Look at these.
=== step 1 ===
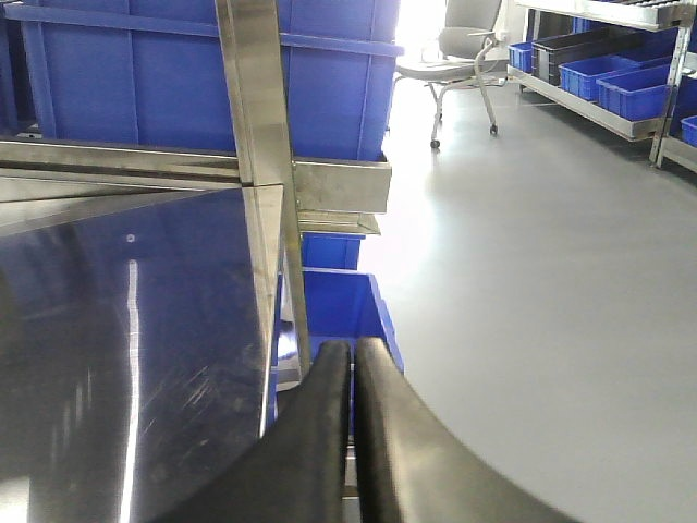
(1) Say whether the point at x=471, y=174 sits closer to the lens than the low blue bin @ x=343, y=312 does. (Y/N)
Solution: N
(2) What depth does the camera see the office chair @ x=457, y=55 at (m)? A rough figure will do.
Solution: around 3.6 meters
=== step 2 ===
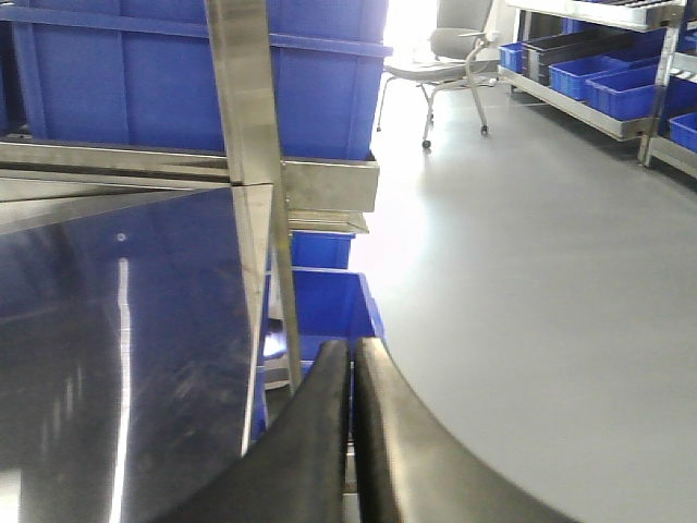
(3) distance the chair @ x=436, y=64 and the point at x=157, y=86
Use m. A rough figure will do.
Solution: around 3.0 meters
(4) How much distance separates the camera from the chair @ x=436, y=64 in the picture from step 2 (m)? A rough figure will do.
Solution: around 3.5 meters
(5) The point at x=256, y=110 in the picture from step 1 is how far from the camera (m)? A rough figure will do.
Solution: around 0.6 meters
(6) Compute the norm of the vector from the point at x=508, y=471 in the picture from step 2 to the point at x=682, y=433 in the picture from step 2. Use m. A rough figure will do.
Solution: around 0.5 meters
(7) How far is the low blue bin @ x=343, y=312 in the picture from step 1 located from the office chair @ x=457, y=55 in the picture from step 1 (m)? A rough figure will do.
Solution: around 2.8 meters
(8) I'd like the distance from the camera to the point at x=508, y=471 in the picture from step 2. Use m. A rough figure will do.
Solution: around 1.2 meters
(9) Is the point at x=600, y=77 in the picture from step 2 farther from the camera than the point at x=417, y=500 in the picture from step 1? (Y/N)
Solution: Y
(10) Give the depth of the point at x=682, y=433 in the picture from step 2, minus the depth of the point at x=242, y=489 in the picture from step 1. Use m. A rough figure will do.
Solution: 1.2 meters
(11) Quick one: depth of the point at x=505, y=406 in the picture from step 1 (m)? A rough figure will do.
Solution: around 1.4 meters
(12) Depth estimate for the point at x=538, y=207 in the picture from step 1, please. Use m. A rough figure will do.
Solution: around 2.5 meters
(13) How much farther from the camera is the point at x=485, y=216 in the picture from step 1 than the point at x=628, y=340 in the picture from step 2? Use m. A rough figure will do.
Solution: 0.8 meters
